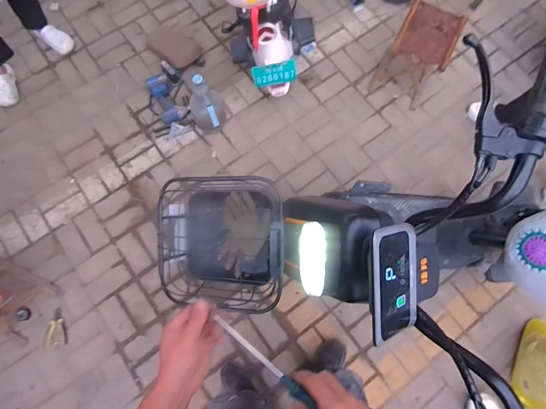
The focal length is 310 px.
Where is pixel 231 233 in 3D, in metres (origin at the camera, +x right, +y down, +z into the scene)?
(-0.115, 0.080, 0.856)

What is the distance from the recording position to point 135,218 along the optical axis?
1.41 metres

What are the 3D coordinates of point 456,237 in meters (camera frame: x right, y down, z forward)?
(0.610, 0.112, 1.052)

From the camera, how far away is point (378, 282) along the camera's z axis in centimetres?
45.1

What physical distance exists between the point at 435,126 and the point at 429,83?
8.47 inches

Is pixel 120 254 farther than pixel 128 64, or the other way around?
pixel 128 64

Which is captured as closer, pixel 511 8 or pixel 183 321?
pixel 183 321

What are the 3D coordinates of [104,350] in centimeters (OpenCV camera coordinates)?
(-68.4, 59.2, 124.2)

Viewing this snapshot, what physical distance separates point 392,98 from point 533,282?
1012 mm

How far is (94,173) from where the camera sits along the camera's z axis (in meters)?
1.43

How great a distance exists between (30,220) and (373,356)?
1.57 meters

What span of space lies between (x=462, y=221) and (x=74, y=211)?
155.7 centimetres

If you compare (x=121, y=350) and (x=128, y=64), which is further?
(x=128, y=64)

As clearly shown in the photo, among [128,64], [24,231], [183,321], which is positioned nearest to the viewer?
[183,321]

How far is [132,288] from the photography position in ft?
4.31

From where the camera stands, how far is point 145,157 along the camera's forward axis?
145.2 cm

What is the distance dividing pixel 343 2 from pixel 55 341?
6.893ft

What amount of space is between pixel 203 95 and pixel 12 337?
124.1 centimetres

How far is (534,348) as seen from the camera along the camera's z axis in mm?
1163

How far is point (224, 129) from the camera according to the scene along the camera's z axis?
1499 mm

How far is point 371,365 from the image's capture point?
124.7 centimetres

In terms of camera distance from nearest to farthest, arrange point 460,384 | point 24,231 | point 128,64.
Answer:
point 460,384 → point 24,231 → point 128,64

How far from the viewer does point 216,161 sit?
57.91 inches
